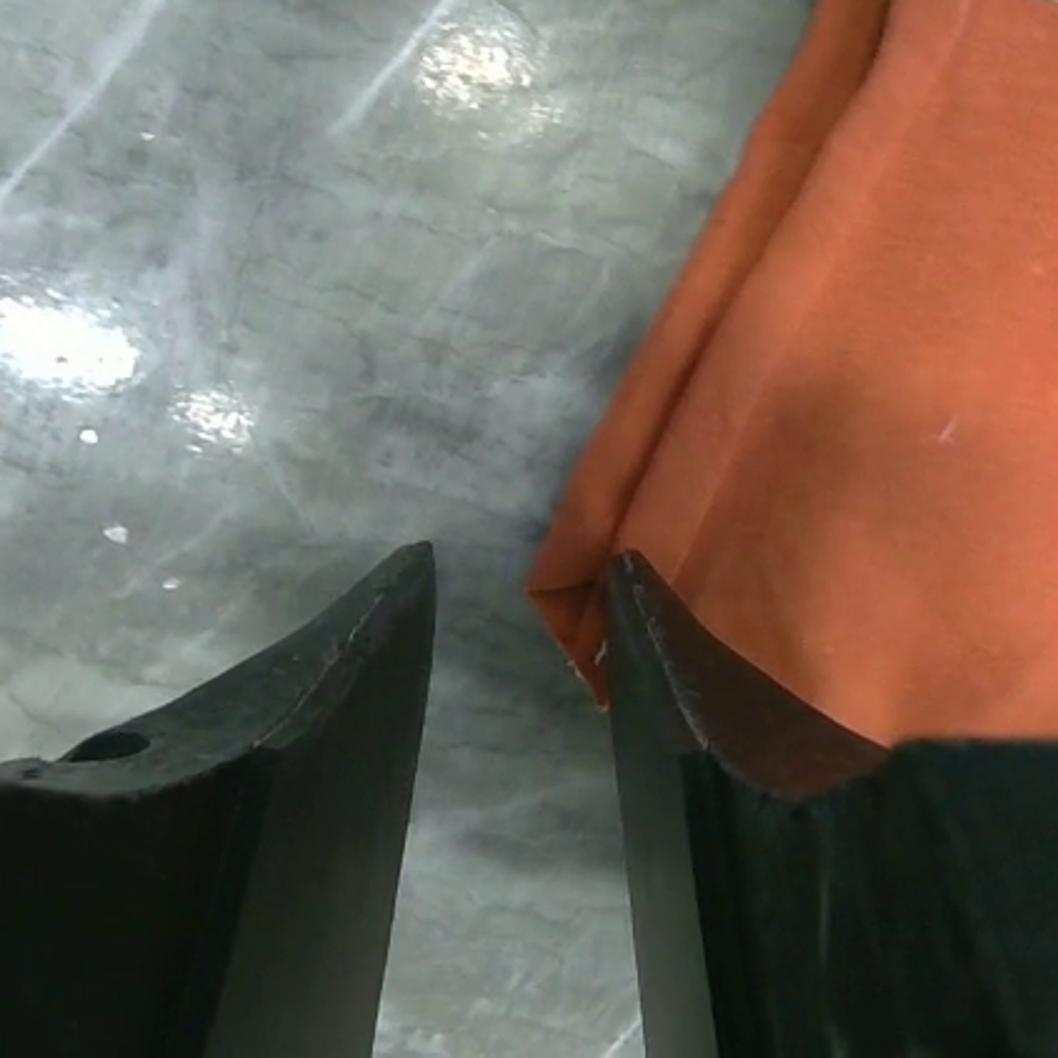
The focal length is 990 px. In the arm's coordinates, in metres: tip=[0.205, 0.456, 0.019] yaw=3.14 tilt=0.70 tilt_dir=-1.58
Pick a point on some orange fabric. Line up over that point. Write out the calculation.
Orange fabric: at (986, 463)
Going straight down, the gripper lands at: (517, 566)
Offset right in the image: about 0.070 m
Offset up in the image: about 0.017 m
Image right, in the arm's axes = (cos(yaw), sin(yaw)) = (cos(3.14), sin(3.14)) = (-1.000, 0.002)
Image up, in the arm's axes = (-sin(yaw), cos(yaw)) = (-0.002, -1.000)
Move = offset right * image right + offset up * image up = 0.070 * (-1.000, 0.002) + 0.017 * (-0.002, -1.000) = (-0.070, -0.017) m
New position = tip + move = (0.205, 0.456) + (-0.070, -0.017) = (0.135, 0.439) m
Distance to move = sqrt((-0.070)^2 + (-0.017)^2) = 0.072 m
Lined up to begin with (within 0.02 m)? 0.072 >= 0.02, so no
